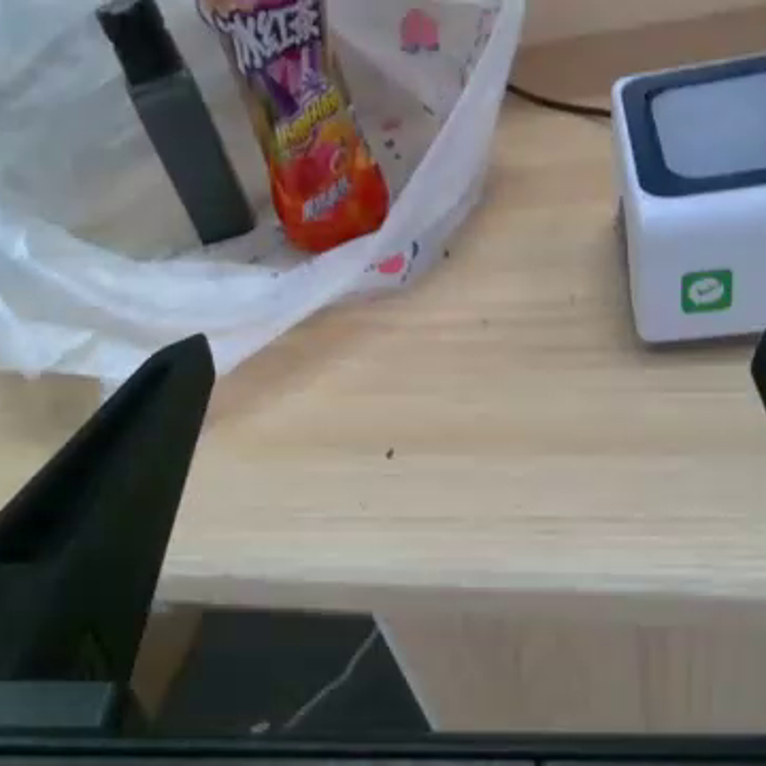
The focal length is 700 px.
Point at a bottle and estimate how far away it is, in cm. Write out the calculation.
Pixel: (328, 188)
Opposite edges: (253, 129), (347, 94)
Size in pixels = √((347 - 253)² + (129 - 94)²) = 100 px
Real size ≈ 5.0 cm
Distance from the camera = focal length × real size / size in pixels = 700 × 5.0 / 100 = 35.0 cm
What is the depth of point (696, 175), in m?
0.26
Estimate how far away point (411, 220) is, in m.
0.34
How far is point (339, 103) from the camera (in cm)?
35.1
